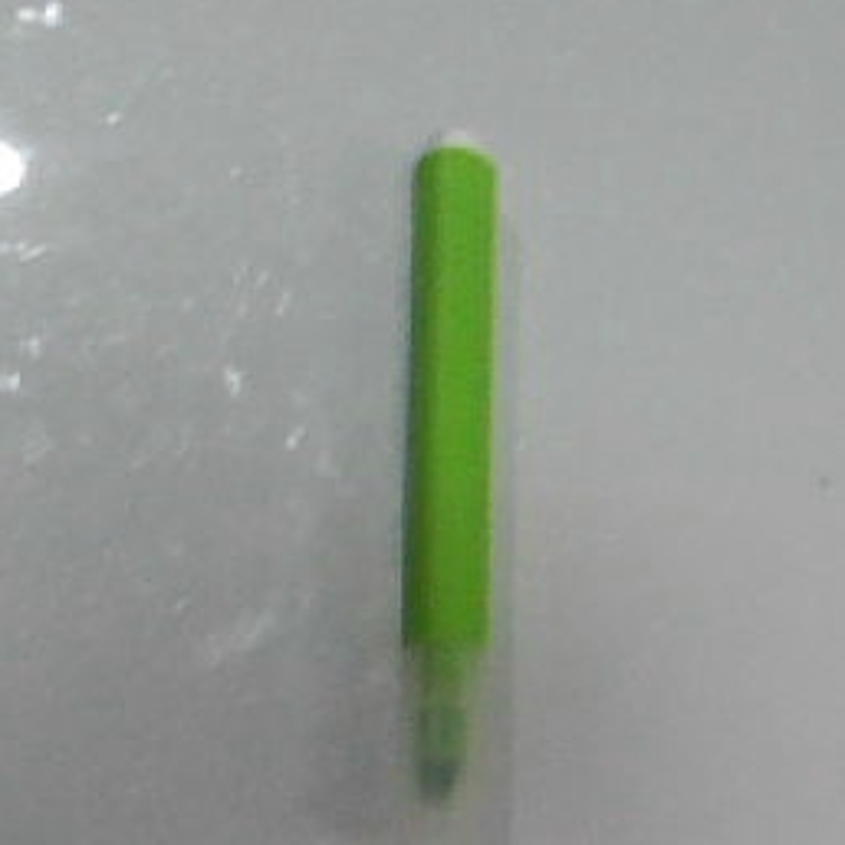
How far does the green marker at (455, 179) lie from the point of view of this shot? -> 300mm
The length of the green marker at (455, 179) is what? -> 122mm
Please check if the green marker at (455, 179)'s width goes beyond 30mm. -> no
